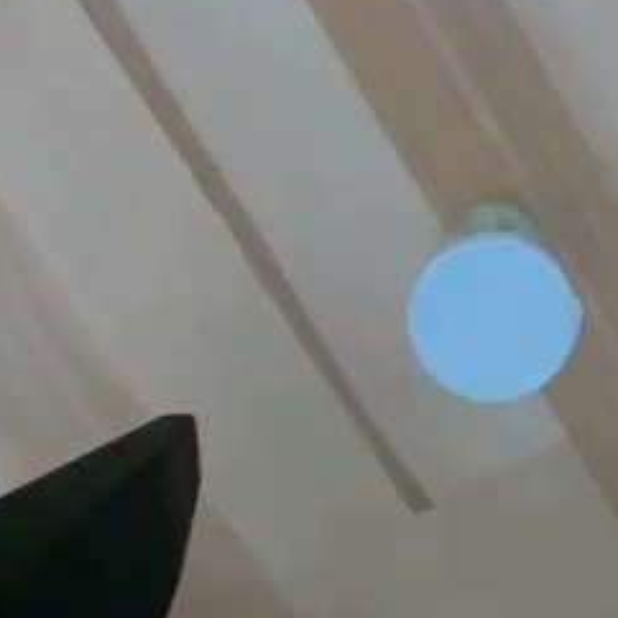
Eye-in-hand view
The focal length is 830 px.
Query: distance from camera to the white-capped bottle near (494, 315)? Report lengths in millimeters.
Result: 128 millimetres
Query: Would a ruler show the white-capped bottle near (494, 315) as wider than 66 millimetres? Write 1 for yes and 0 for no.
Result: 0
